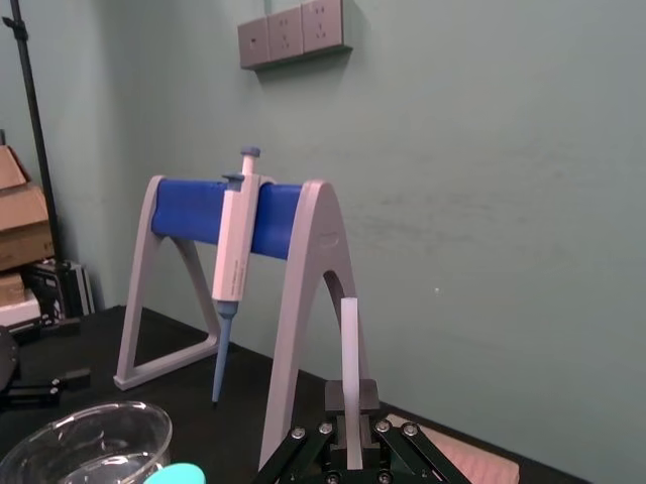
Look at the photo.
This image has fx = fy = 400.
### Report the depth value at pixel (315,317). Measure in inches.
about 34.5 in

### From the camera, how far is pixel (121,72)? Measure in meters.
about 1.176 m

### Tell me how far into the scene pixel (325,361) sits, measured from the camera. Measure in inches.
about 34.9 in

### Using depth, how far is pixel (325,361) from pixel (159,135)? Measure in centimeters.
about 77.5 cm

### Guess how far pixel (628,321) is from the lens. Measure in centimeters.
about 54.7 cm

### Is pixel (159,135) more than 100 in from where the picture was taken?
no

